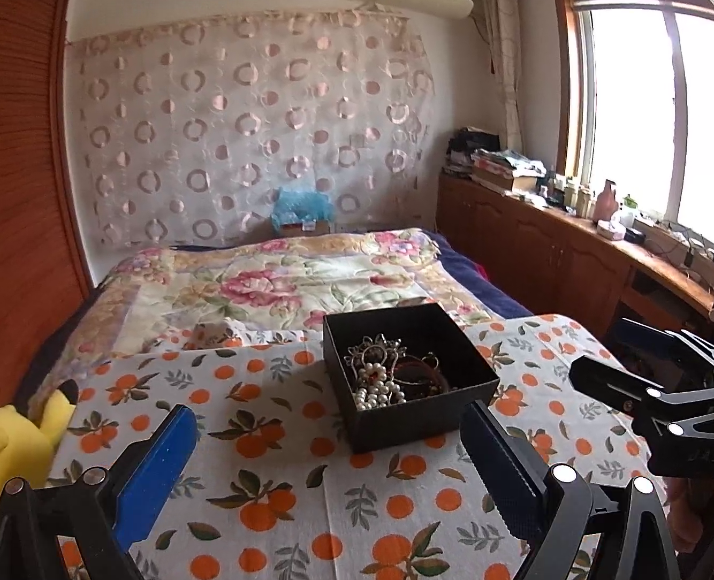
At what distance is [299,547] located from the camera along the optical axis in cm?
17.1

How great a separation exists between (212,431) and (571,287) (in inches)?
60.24

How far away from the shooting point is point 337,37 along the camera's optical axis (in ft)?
5.26

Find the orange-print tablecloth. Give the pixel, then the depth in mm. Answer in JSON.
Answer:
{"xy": [276, 511], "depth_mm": 194}

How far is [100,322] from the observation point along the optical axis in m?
0.75

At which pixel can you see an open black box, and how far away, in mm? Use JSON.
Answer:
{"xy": [416, 423], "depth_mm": 244}

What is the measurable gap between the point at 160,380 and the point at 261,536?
0.675 ft

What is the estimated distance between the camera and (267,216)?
6.670ft

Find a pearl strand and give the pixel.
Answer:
[378, 391]

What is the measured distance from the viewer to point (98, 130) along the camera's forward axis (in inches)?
54.17

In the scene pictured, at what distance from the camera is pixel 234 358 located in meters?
0.34

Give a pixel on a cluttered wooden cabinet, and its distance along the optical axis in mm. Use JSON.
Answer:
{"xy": [544, 238], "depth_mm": 1421}

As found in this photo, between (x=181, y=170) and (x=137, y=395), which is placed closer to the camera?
(x=137, y=395)

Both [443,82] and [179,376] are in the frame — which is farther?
[443,82]

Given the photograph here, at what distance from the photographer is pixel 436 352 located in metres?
0.35

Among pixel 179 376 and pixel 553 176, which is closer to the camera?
pixel 179 376

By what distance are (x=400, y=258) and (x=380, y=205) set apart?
36.59 inches

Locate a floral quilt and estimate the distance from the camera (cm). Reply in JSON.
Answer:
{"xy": [276, 281], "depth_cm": 113.0}

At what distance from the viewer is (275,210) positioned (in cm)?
201.6

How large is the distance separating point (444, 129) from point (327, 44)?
97.9 centimetres

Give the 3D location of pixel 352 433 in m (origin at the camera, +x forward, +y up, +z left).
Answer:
(0.242, -0.113, 0.002)

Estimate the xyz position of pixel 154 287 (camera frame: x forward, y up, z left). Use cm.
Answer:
(102.5, 1.9, 72.2)
